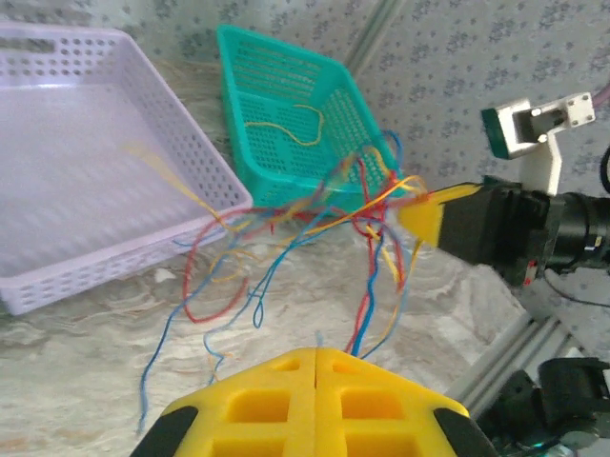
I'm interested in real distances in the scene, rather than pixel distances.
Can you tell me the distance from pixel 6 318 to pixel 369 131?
1.787 feet

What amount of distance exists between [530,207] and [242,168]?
323mm

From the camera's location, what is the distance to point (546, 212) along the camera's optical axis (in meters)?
0.246

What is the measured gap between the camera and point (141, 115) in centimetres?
54.9

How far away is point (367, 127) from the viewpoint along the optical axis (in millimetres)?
646

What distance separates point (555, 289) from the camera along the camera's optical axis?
72.9 cm

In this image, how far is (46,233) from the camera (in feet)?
1.278

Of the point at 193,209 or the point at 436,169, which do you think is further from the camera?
the point at 436,169

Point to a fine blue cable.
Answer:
[318, 340]

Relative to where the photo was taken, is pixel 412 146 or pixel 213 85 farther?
pixel 412 146

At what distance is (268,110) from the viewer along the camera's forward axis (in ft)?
2.318

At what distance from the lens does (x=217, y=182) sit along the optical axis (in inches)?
18.68

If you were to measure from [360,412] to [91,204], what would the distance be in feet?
1.483

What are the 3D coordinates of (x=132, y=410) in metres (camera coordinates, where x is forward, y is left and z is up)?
(0.335, 0.160, -0.164)

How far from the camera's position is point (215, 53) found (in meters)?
0.714

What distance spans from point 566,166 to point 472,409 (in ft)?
1.528

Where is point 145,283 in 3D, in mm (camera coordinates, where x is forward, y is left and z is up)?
(410, 181, -60)

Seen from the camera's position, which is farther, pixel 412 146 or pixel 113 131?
pixel 412 146
